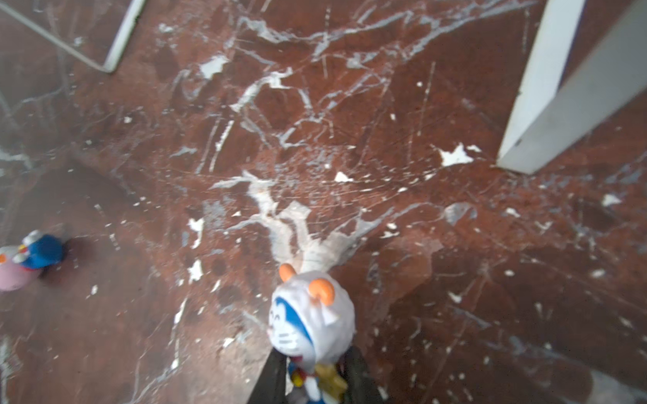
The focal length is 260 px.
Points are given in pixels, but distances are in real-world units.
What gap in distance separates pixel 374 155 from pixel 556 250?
7.7 cm

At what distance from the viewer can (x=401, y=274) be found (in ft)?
0.368

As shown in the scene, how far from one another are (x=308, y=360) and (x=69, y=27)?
359 mm

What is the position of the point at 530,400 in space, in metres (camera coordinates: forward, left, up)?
(0.092, -0.071, -0.064)

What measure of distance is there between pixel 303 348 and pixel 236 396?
2.88 inches

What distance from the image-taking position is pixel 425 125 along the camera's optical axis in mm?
123

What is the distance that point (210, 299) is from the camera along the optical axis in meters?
0.137

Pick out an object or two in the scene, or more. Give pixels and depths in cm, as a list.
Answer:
- white-blue figurine (312, 316): 7.7 cm

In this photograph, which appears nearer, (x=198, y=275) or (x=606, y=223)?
(x=606, y=223)

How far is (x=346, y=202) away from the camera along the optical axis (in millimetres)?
126

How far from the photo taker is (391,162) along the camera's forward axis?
12.4 centimetres

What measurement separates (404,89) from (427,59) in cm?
1.7

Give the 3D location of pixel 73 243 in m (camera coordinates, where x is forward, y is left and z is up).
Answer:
(0.179, 0.181, -0.028)

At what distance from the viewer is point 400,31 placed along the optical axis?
0.137 m

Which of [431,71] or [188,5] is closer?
[431,71]

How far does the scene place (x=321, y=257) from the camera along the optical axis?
124 millimetres

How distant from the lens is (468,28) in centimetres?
12.7

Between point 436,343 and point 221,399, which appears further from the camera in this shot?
point 221,399
